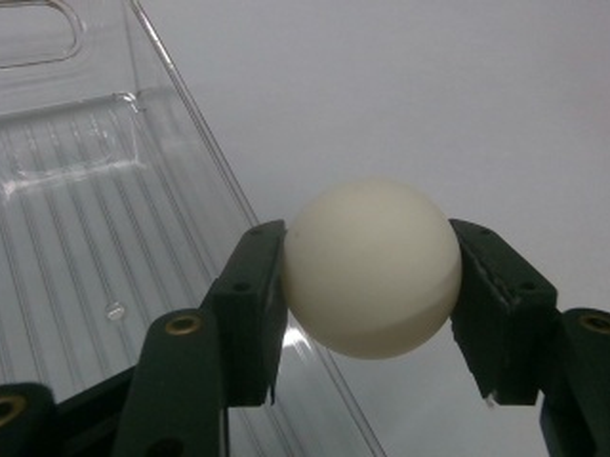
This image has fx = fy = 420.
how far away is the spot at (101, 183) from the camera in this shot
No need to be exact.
The camera is 21 centimetres from the spot at (101, 183).

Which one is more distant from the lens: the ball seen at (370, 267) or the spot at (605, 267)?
The spot at (605, 267), by depth.

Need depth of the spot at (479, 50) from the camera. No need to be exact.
Close to 33 centimetres.

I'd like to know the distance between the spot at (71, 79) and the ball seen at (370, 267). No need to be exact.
24 centimetres or so.

